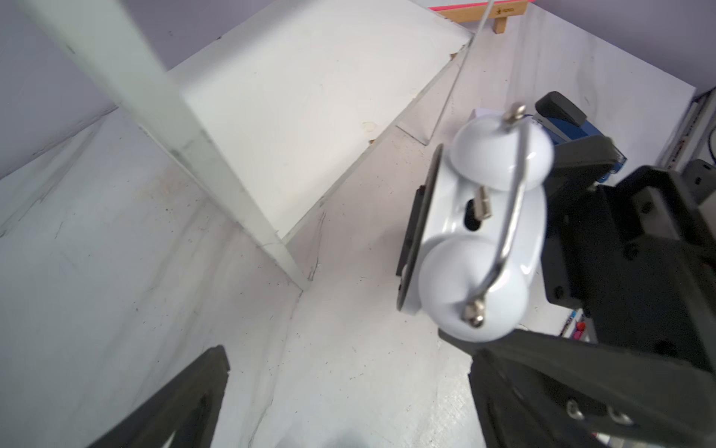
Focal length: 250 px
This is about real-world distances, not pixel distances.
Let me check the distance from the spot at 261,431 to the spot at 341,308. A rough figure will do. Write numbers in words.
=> One hundred forty-six millimetres
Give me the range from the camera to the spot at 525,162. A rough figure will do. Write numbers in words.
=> Eighty-eight millimetres
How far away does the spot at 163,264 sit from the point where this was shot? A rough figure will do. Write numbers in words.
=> Three hundred thirty-seven millimetres
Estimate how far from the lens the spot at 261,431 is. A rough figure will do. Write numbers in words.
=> Two hundred seventy-three millimetres
